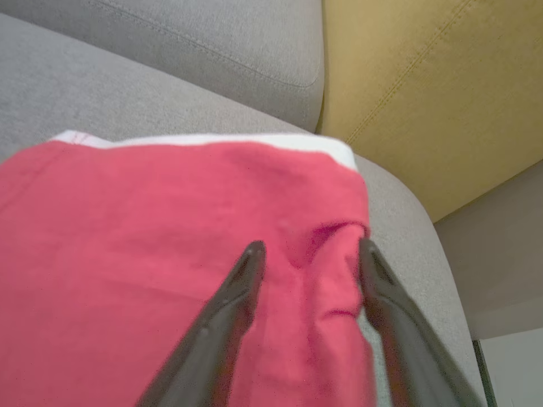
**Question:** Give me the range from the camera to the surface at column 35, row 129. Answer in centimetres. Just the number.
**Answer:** 17.2

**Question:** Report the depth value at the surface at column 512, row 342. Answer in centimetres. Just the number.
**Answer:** 51.3

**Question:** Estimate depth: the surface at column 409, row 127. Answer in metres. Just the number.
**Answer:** 0.359

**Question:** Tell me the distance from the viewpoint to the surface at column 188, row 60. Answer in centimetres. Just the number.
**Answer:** 35.8

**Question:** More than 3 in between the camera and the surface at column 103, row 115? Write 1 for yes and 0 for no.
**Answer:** 1

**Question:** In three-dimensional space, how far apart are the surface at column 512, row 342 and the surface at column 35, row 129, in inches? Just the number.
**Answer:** 31.9

